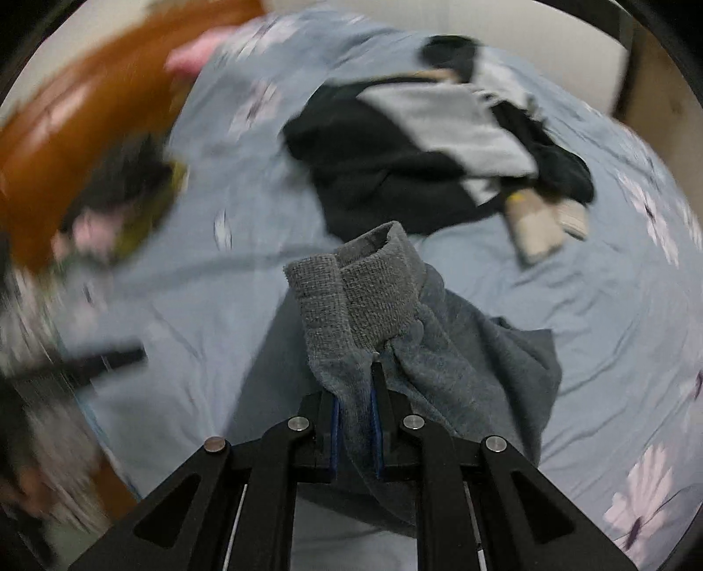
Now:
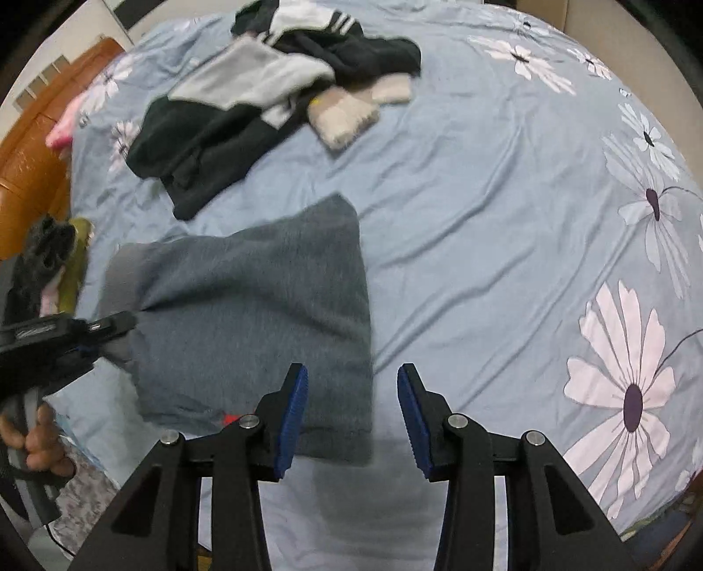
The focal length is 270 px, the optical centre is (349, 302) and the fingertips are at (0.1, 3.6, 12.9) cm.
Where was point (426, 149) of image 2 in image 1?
[589, 297]
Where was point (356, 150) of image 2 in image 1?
[542, 270]
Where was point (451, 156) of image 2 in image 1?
[602, 309]
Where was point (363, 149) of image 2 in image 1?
[547, 273]
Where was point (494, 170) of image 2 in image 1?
[623, 334]
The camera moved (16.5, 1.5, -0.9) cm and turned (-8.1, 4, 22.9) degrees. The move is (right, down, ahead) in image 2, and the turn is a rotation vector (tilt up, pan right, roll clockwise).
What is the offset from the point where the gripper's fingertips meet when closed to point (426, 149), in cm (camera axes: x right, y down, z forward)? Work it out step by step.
In image 1: (589, 297)
Lens distortion: too large to triangulate
Estimated depth ≈ 25.3 cm
Right of the camera ≈ 8.4 cm
Down from the camera ≈ -16.7 cm
Offset = (right, down, depth) - fingertips = (8.4, -16.7, 25.3) - (0.1, 3.6, 12.9) = (8.3, -20.3, 12.4) cm
Is that point where the fingertips would close? no
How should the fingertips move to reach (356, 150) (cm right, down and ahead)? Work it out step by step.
In image 1: (542, 270)
Lens distortion: too large to triangulate
Estimated depth ≈ 27.2 cm
Right of the camera ≈ 0.8 cm
Down from the camera ≈ -17.2 cm
Offset = (right, down, depth) - fingertips = (0.8, -17.2, 27.2) - (0.1, 3.6, 12.9) = (0.7, -20.8, 14.3) cm
Is that point where the fingertips would close? no
